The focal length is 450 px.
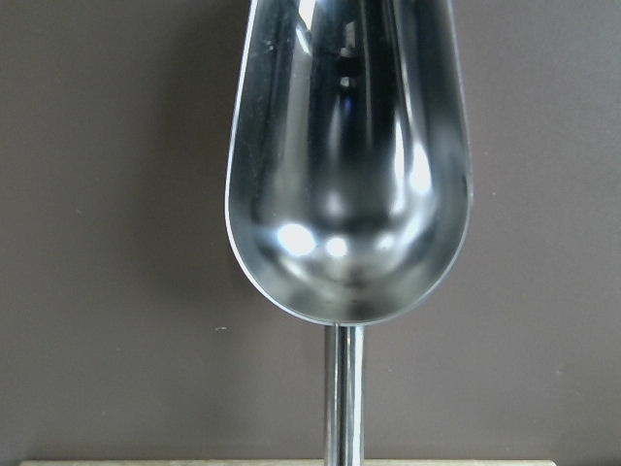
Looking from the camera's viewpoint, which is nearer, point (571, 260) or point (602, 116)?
point (602, 116)

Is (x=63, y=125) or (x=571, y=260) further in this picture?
(x=571, y=260)

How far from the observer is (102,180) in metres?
0.21

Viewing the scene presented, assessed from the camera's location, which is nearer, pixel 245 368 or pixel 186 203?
pixel 186 203

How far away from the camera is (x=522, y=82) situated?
0.20 metres

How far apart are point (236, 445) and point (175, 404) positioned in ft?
0.15

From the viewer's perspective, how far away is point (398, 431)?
267mm

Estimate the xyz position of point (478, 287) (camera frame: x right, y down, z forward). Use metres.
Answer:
(0.087, 0.029, 0.235)

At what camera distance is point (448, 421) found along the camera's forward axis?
10.42 inches

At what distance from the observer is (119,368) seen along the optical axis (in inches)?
9.87

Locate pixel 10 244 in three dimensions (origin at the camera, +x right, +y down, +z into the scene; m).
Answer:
(-0.152, 0.006, 0.226)

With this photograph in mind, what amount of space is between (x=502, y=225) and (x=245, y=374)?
0.520 ft

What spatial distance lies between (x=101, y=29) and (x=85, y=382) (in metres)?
0.19

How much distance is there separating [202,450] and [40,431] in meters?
0.10

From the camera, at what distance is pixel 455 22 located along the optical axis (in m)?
0.19

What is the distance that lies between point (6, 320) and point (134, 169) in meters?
0.12

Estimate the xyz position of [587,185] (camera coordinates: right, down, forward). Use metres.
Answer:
(0.133, -0.022, 0.216)

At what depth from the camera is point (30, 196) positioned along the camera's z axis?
0.22m

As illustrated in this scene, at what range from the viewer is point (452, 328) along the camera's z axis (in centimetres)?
24.3

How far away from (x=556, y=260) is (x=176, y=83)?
205 millimetres

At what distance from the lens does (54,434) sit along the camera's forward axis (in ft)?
0.88
